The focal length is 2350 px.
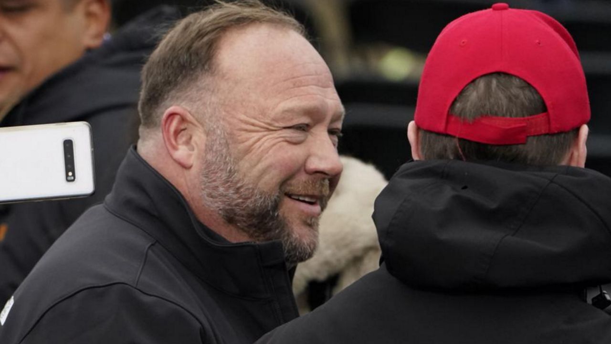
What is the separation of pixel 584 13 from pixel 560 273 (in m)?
8.38

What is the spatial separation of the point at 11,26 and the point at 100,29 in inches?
21.8

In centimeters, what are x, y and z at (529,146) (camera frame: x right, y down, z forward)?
(36, -4, 383)

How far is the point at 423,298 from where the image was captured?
12.5 ft

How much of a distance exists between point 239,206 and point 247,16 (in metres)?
0.62

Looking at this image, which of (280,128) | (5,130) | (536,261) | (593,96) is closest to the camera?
(536,261)

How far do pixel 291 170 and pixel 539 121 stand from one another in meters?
1.93

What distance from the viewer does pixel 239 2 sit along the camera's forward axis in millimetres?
6469

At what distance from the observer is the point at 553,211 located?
3.66 meters

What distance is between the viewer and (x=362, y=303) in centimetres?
386

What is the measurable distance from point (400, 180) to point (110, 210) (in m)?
1.66

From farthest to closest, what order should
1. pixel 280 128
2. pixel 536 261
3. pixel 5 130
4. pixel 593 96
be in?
pixel 593 96
pixel 280 128
pixel 5 130
pixel 536 261

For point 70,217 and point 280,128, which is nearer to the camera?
point 280,128

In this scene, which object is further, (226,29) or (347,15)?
(347,15)

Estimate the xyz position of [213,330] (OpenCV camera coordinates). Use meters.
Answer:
(-0.19, 0.33, 4.91)

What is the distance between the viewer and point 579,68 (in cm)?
408

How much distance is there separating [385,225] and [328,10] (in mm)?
8327

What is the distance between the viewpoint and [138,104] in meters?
6.09

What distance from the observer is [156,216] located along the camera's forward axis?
5.30m

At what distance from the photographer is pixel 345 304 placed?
12.8 ft

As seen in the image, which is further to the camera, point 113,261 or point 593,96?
point 593,96

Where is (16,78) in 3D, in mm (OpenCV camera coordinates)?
(-946, -307, 7711)

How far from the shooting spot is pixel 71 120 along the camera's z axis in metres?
7.12
